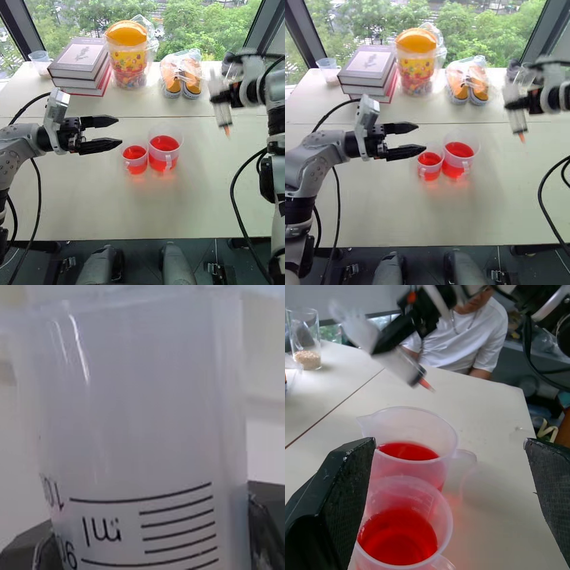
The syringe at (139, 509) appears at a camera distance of 7.3 centimetres.
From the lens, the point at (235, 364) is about 8.0 centimetres away.
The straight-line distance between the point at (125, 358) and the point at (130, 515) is 2.1 centimetres.
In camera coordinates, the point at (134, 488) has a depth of 7.3 centimetres.
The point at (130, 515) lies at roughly 7.4 centimetres from the camera.
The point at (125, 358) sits 7.2 centimetres from the camera.
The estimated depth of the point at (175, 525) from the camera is 7.4 centimetres.
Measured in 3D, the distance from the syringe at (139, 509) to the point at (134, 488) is 0.3 centimetres.
